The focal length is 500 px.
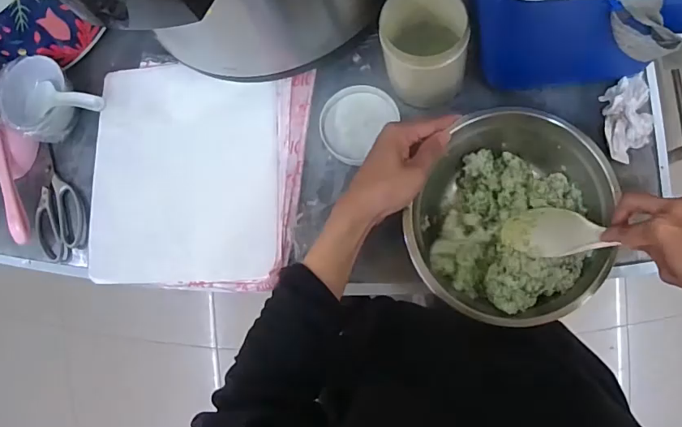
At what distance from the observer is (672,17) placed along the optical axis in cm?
32.0

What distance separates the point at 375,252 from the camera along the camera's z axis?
56.6 cm

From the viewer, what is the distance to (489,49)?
0.537 meters

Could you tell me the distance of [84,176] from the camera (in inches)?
24.11

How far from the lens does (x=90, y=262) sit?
1.899 ft

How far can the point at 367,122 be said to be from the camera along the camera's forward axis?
0.566m

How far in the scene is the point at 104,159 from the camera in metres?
0.600

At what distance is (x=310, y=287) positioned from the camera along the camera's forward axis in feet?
1.407

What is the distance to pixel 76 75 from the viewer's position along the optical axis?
620mm
